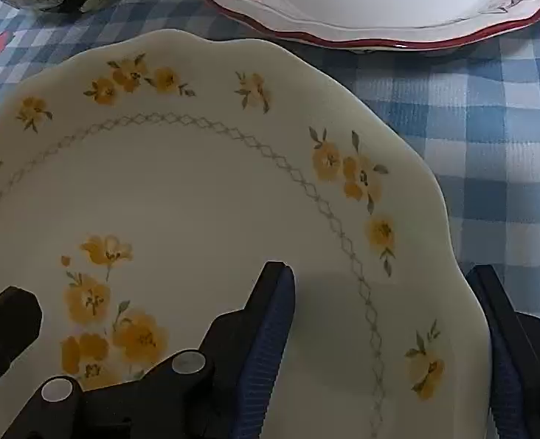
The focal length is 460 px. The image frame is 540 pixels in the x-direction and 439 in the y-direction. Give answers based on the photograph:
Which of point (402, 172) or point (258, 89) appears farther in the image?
point (258, 89)

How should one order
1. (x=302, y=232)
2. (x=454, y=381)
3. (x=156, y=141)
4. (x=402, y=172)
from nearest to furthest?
(x=454, y=381) → (x=402, y=172) → (x=302, y=232) → (x=156, y=141)

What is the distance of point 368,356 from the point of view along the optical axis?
4.36 inches

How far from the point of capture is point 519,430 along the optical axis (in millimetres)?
65

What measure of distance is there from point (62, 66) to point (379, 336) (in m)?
0.15

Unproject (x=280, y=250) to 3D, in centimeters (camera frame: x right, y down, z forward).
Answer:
(0.3, 0.9, 13.4)

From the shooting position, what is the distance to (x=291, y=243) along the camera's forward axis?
0.13 metres

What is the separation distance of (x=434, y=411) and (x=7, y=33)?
318mm

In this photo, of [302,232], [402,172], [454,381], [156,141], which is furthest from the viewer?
[156,141]

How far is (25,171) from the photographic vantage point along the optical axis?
0.17 m

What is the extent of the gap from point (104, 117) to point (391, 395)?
13.6 cm

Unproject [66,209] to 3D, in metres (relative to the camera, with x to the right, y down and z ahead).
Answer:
(-0.079, -0.001, 0.163)

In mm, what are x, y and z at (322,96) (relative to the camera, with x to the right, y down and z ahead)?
(14, -35, 126)

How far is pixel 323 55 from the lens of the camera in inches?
6.93

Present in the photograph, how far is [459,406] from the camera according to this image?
8.3 cm

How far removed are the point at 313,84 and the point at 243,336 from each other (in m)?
0.07

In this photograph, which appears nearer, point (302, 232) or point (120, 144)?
point (302, 232)

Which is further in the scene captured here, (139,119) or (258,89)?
(139,119)

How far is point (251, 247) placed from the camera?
0.14 metres

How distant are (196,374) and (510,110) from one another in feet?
0.46

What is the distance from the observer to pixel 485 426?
0.08m

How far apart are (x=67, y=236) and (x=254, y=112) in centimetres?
8.5

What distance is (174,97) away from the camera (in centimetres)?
15.5
